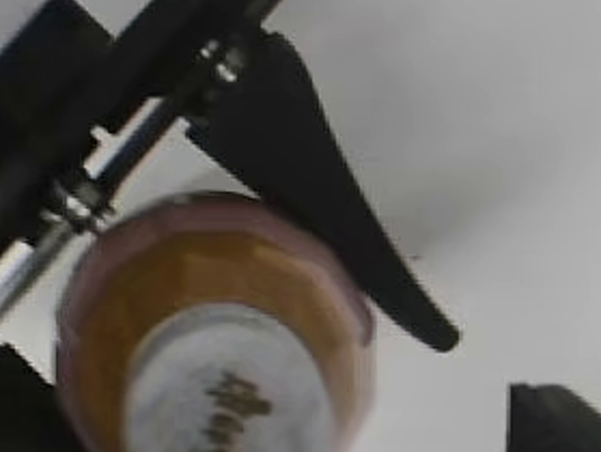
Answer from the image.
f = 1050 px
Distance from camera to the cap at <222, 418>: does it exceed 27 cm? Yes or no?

no

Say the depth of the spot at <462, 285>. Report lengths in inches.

14.2 in

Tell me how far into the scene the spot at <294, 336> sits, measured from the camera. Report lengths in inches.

6.0 in

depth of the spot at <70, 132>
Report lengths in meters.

0.175 m

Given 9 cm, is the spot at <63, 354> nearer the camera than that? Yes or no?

no

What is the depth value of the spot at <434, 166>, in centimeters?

36.0 cm

